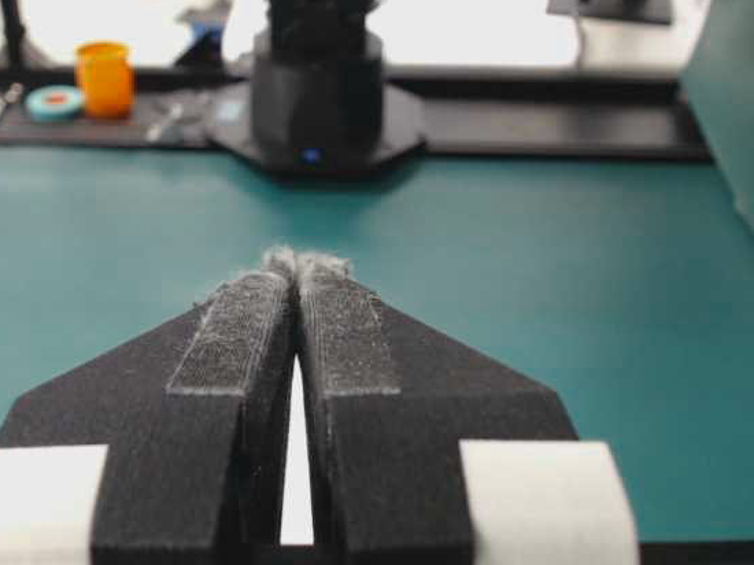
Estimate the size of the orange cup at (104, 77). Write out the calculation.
Actual span ~ 7.9 cm
Endpoints: (104, 41), (104, 117)
Span in pixels = 117 - 41 = 76 px
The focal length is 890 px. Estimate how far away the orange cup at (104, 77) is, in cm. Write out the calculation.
Depth = focal length * actual span / span in pixels = 890 * 7.9 / 76 = 92.5 cm
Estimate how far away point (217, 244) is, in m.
0.697
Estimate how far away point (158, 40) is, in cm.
109.3
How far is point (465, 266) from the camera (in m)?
0.679
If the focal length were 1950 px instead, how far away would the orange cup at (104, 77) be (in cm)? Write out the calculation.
Depth = focal length * actual span / span in pixels = 1950 * 7.9 / 76 = 202.7 cm
